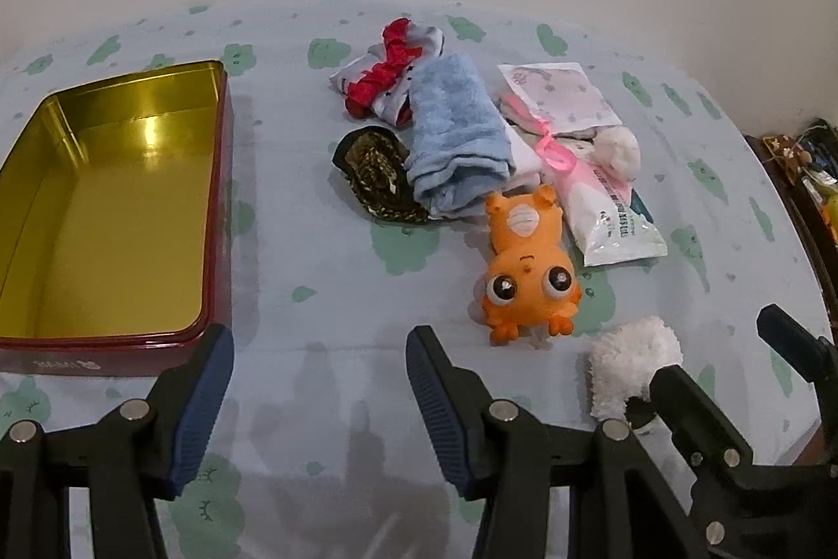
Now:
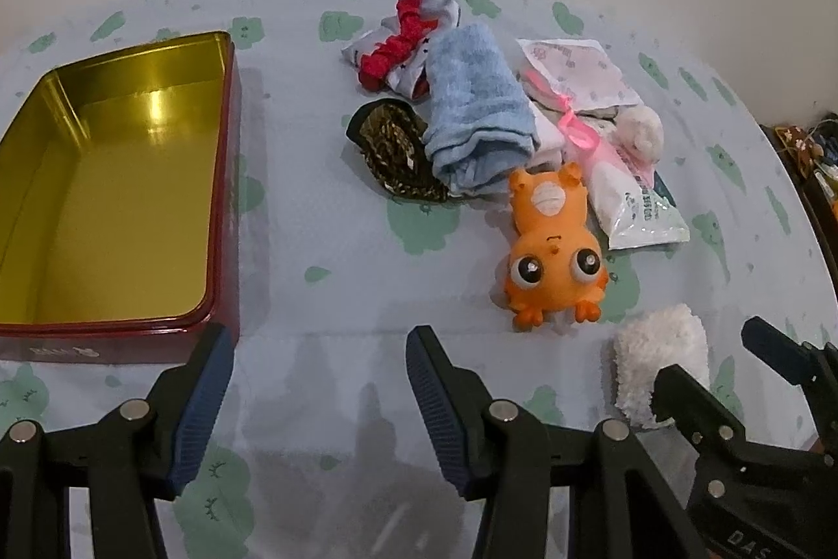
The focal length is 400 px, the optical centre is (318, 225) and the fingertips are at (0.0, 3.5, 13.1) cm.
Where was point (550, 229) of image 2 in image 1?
[524, 249]
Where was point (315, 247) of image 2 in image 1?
[302, 268]
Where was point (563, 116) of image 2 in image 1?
[541, 139]
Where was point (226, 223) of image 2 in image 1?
[219, 245]
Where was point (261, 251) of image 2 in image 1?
[251, 272]
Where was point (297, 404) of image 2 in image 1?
[282, 415]
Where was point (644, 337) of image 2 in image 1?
[616, 349]
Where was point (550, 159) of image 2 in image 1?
[527, 181]
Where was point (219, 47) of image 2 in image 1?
[213, 76]
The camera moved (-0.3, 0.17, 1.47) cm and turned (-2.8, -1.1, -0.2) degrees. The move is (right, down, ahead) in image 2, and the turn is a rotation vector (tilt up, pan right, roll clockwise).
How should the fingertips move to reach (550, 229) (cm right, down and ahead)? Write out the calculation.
In image 1: (524, 249)
Lens distortion: too large to triangulate
Estimated depth ≈ 17.7 cm
Right of the camera ≈ 11.7 cm
Down from the camera ≈ 0.2 cm
From the fingertips = (right, down, depth) - fingertips = (11.7, 0.2, 17.7) - (0.0, 3.5, 13.1) = (11.7, -3.3, 4.6) cm
Between the fingers? no
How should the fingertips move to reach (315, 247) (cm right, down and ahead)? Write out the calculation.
In image 1: (302, 268)
Lens distortion: small
Corrected for the turn = (302, 268) rotated by (2.8, 1.1, 0.2) degrees = (310, 248)
Parallax in x = 310 - 315 = -5 px, too small to triangulate
Estimated depth ≈ 22.2 cm
Right of the camera = (x - centre x) · depth / focal length = (315 - 318) · 22.2 / 400 = -0.2 cm
Down from the camera = (y - centre y) · depth / focal length = (247 - 225) · 22.2 / 400 = 1.2 cm
From the fingertips = (right, down, depth) - fingertips = (-0.2, 1.2, 22.2) - (0.0, 3.5, 13.1) = (-0.2, -2.3, 9.1) cm
Between the fingers? no
